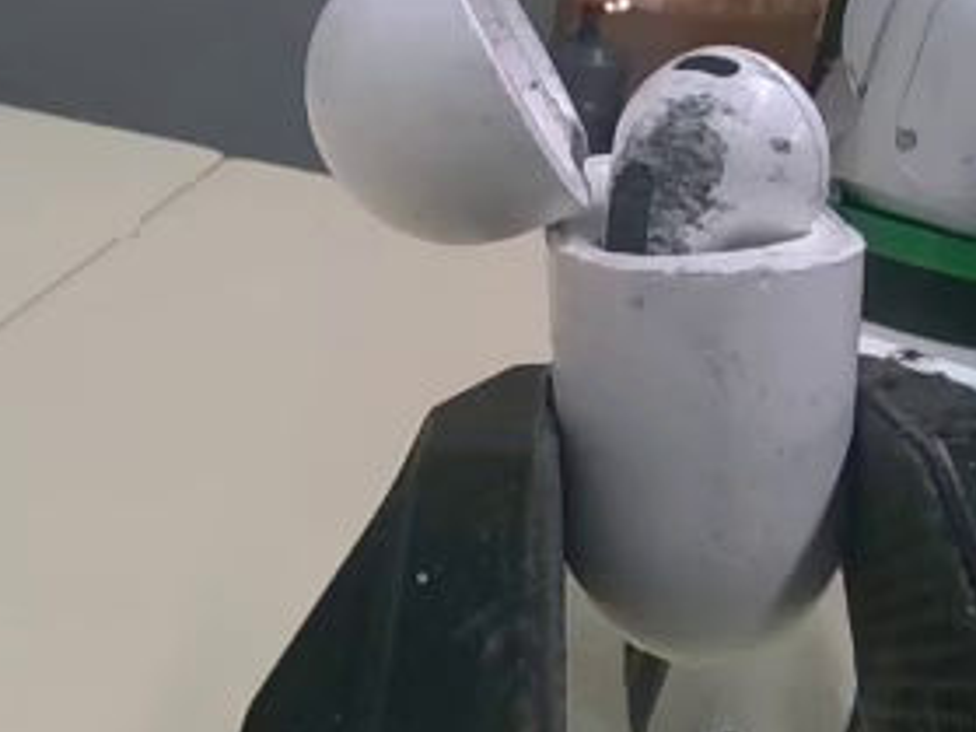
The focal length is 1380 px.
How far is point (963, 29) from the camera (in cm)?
28.1
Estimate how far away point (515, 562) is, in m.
0.07
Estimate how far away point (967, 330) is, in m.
0.29
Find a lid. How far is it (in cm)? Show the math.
Position in the image: (442, 120)
Edge pixels: (322, 156), (541, 46)
Size in pixels = sqrt((541 - 322)^2 + (156 - 46)^2) = 245 px
Real size: about 1.6 cm
Distance = focal length * real size / size in pixels = 1380 * 1.6 / 245 = 9.0 cm
